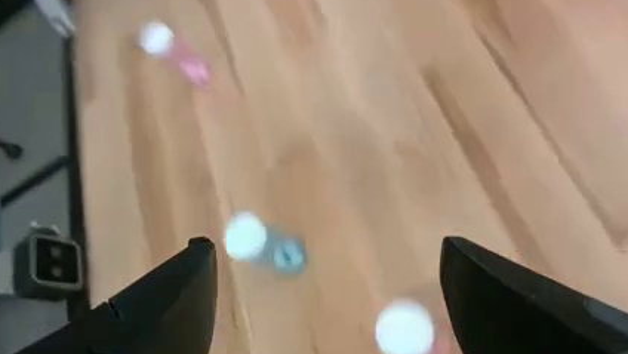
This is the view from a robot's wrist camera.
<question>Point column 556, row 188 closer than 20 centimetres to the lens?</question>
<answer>no</answer>
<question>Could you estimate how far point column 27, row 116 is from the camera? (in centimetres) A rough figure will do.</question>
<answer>53</answer>
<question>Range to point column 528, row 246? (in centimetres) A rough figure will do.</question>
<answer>26</answer>
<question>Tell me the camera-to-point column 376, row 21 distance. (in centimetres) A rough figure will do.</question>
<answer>36</answer>
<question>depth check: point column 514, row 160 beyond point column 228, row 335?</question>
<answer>no</answer>
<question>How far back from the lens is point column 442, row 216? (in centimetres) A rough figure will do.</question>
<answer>29</answer>
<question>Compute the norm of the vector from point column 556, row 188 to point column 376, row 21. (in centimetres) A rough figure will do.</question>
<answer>18</answer>
